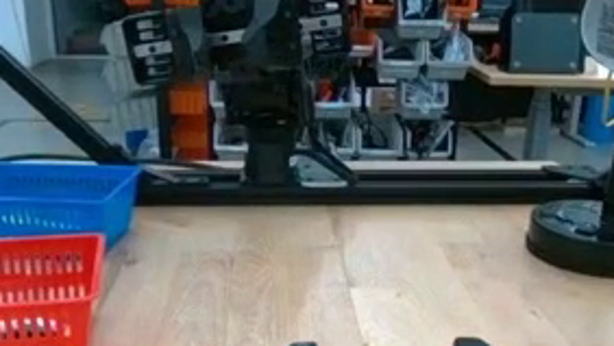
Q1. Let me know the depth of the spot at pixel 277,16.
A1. It's 56.1 cm away.

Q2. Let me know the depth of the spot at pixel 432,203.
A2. It's 76.7 cm away.

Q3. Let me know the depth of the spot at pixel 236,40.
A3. It's 58.7 cm away.

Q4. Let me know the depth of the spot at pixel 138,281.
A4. It's 56.2 cm away.

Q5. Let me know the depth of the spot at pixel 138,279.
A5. It's 56.6 cm away.

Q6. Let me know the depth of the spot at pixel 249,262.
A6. It's 60.4 cm away.

